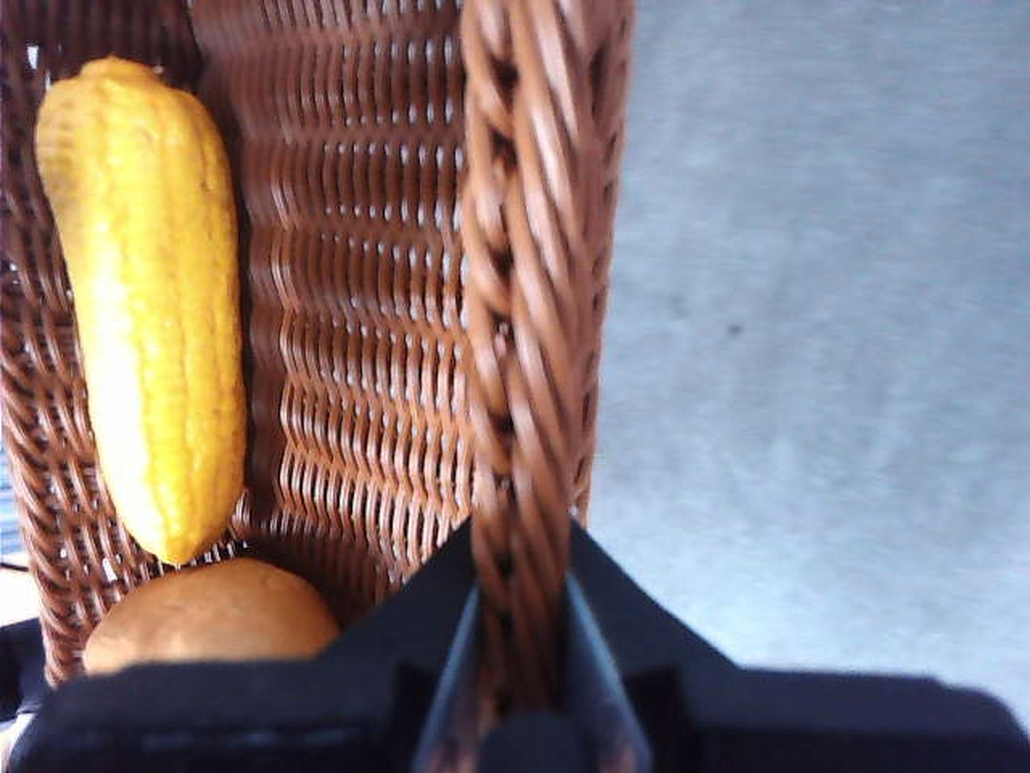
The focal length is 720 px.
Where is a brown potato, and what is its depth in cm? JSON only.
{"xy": [210, 615], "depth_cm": 19.1}
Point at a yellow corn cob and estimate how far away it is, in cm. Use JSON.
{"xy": [145, 298], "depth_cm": 18.8}
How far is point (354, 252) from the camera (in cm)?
18.5
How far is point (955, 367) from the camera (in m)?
0.25
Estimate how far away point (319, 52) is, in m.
0.18
